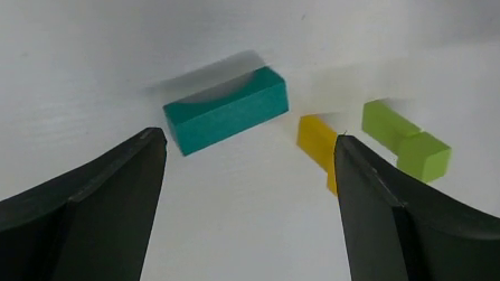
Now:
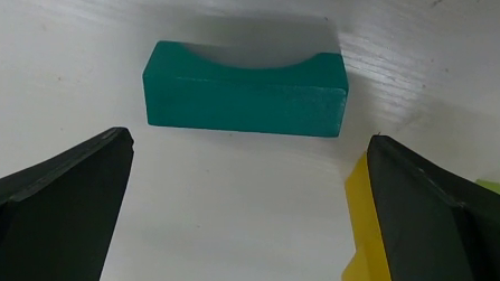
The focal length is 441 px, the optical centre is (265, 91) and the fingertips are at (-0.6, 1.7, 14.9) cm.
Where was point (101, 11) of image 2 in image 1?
[123, 104]
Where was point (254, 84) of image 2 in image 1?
[237, 101]
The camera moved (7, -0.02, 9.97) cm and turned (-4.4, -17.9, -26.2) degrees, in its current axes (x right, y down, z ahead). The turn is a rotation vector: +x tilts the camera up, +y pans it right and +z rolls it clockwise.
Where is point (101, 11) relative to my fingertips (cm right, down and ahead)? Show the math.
Match in image 1: (123, 104)
Lens distortion: small
Without the rotation = (123, 104) rotated by (4.4, 17.9, 26.2) degrees = (276, 40)
Shift in x = 276 - 101 = 175 px
Pixels from centre = 276 - 265 = 11 px
Depth = (focal length × move right - pixels from centre × move ahead) / shift = (441 × 7 - 11 × 9.97) / 175 = (3087 - 109.67) / 175 = 2977.33 / 175 = 17.0 cm
Right of the camera = (x - centre x) × depth / focal length = (101 - 265) × 17.0 / 441 = -6.3 cm
Down from the camera = (y - centre y) × depth / focal length = (11 - 91) × 17.0 / 441 = -3.1 cm
From the fingertips = (right, down, depth) - fingertips = (-6.3, -3.1, 17.0) - (-0.6, 1.7, 14.9) = (-5.7, -4.8, 2.1) cm
Would closing now pinch that exact spot? no
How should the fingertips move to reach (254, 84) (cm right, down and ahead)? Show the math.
Match in image 1: (237, 101)
Lens distortion: small
Without the rotation = (237, 101) rotated by (4.4, 17.9, 26.2) degrees = (379, 86)
Shift in x = 379 - 254 = 125 px
Pixels from centre = 379 - 265 = 114 px
Depth = (focal length × move right - pixels from centre × move ahead) / shift = (441 × 7 - 114 × 9.97) / 125 = (3087 - 1136.58) / 125 = 1950.42 / 125 = 15.6 cm
Right of the camera = (x - centre x) × depth / focal length = (254 - 265) × 15.6 / 441 = -0.4 cm
Down from the camera = (y - centre y) × depth / focal length = (84 - 91) × 15.6 / 441 = -0.2 cm
From the fingertips = (right, down, depth) - fingertips = (-0.4, -0.2, 15.6) - (-0.6, 1.7, 14.9) = (0.2, -1.9, 0.7) cm
Would closing now pinch that exact spot? no
